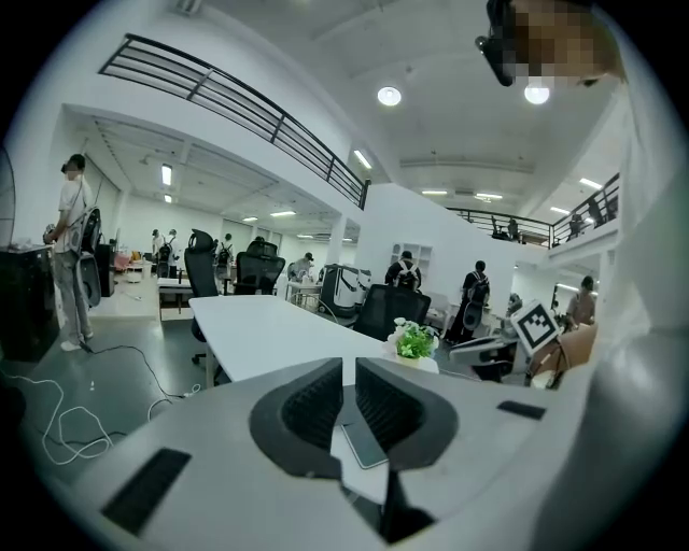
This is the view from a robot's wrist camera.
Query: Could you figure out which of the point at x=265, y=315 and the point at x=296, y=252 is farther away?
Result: The point at x=296, y=252 is further.
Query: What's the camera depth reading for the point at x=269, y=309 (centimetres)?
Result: I'd say 90.5 cm.
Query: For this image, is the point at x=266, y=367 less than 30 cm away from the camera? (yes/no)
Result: No
